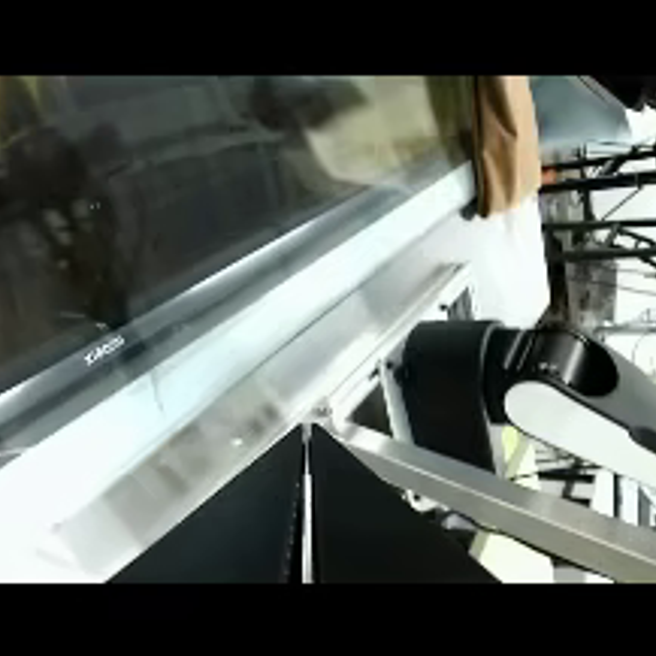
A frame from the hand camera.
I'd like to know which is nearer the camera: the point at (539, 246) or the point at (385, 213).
The point at (385, 213)
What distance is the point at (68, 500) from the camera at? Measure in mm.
353 mm
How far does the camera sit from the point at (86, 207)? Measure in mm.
383 mm
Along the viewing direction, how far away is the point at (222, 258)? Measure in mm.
482 mm
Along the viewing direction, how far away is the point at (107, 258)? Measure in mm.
395 mm
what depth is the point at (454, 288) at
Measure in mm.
764 mm
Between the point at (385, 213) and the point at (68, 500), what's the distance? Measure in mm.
408 mm
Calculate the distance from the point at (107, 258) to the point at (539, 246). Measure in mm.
841 mm
